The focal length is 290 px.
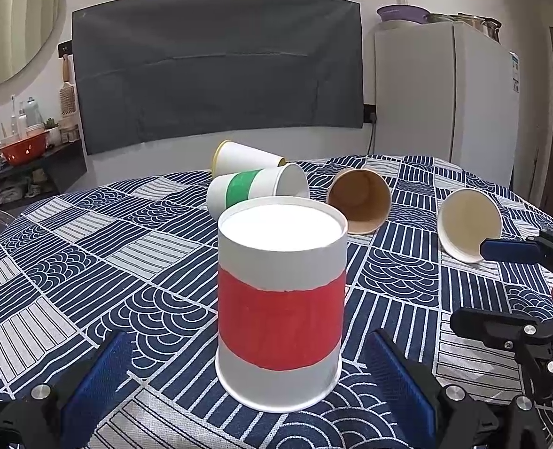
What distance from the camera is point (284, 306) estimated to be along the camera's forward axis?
103mm

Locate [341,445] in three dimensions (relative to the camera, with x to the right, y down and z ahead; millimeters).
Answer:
(34, 103, 106)

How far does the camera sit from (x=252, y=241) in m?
0.101

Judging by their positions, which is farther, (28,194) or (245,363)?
(28,194)

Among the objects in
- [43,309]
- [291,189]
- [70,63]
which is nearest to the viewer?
[43,309]

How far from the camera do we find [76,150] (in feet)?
2.775

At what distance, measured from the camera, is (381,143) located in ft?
4.038

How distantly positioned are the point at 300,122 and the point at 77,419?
46.99 inches

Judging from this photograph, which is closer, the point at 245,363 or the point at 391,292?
the point at 245,363

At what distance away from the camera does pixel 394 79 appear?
104.3 cm

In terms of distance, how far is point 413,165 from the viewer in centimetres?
55.9

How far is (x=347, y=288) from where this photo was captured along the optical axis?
219 millimetres

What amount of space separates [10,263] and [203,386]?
0.299m

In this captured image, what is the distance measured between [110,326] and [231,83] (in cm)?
101.8

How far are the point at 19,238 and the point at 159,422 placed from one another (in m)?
0.369

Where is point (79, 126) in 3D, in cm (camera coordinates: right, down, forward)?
(-72.7, -39.5, 86.3)

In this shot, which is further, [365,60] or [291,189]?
[365,60]

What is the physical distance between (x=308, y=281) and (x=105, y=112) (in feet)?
3.615

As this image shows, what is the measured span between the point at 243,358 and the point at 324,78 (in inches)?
47.27

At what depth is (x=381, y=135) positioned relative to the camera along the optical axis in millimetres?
1222

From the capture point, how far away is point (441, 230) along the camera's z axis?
273 mm

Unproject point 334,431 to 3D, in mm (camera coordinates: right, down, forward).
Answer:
(31, 99, 113)

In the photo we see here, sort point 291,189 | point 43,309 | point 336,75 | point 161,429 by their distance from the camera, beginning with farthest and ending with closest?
point 336,75 > point 291,189 > point 43,309 > point 161,429
